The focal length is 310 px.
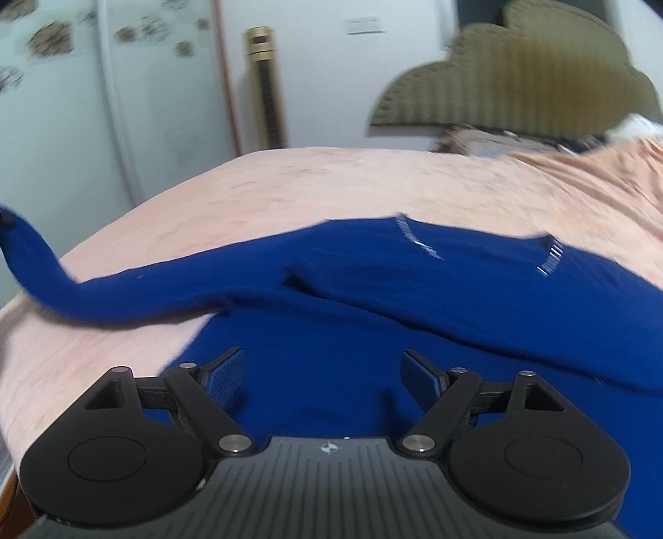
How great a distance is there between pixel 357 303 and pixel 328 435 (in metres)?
0.117

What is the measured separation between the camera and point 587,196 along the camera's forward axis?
415 mm

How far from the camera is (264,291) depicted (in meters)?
0.268

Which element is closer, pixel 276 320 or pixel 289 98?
pixel 276 320

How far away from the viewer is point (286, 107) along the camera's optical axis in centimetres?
143.3

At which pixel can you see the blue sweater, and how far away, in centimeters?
[374, 325], 23.0 centimeters

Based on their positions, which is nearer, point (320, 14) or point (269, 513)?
point (269, 513)

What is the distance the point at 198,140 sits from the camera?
126.8cm

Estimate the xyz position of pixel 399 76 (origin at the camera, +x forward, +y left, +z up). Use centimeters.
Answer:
(122.8, -31.8, 89.6)

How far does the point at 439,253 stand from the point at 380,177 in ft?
0.929

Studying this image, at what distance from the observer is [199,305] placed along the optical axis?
0.259 m

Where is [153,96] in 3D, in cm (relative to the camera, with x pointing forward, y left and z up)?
(93.0, 68.8, 68.0)

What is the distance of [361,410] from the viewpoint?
0.173 m

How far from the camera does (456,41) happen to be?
106.0 centimetres

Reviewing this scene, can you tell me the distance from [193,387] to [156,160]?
1.225 meters

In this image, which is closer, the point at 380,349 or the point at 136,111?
the point at 380,349

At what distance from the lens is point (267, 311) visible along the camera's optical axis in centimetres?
25.7

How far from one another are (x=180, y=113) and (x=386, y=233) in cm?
122.2
